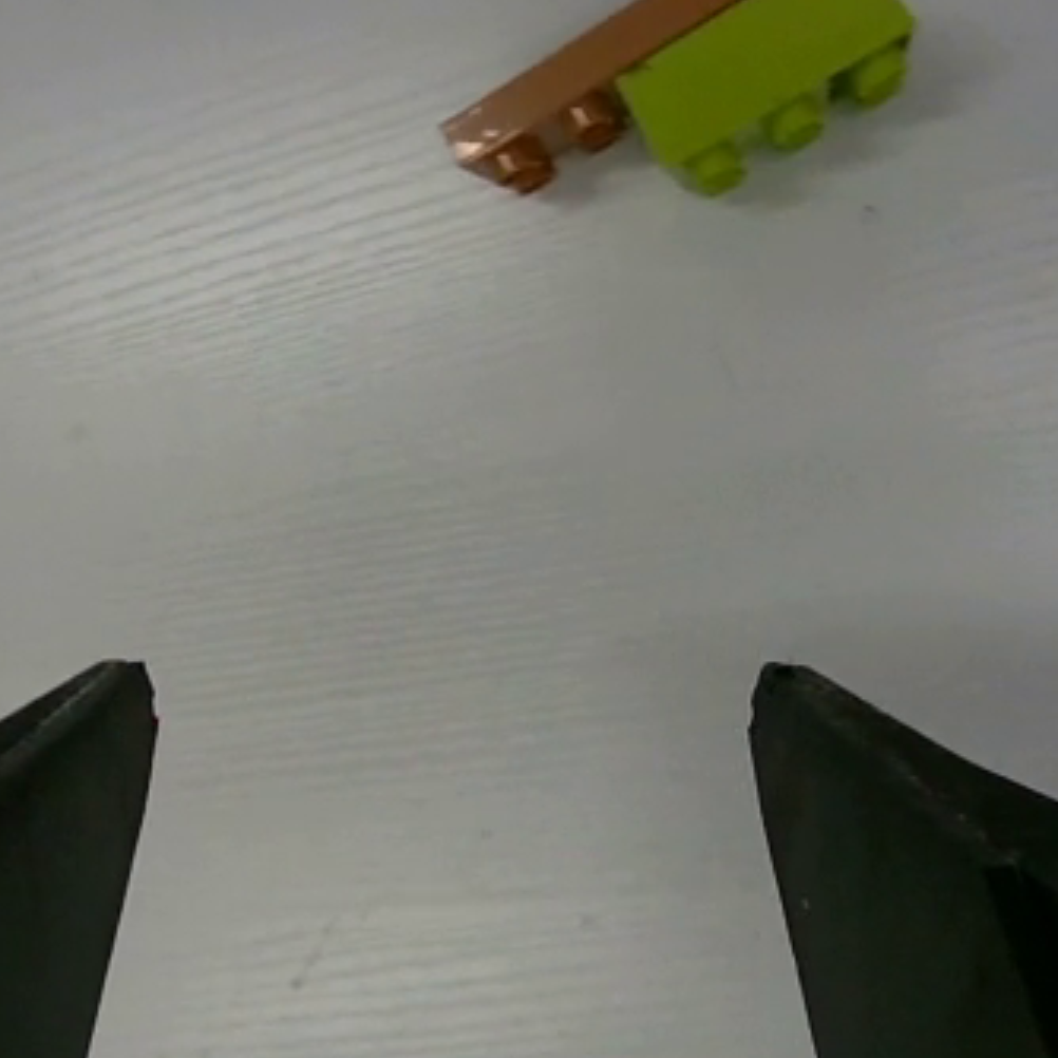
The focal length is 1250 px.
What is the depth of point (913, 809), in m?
0.096
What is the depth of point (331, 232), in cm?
27.1
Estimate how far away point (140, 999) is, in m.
0.312
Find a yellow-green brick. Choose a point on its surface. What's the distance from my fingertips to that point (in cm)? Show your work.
Where the fingertips would meet: at (446, 692), depth ≈ 14.9 cm
Yellow-green brick: at (818, 39), depth ≈ 20.9 cm
Forward = object depth − fingertip depth = 20.9 − 14.9 = 6.0 cm
Right of the fingertips ≈ 6.3 cm
Down from the fingertips ≈ -10.1 cm
Distance = √(forward² + right² + down²) = √(6.0² + 6.3² + (-10.1)²) = 13.3 cm
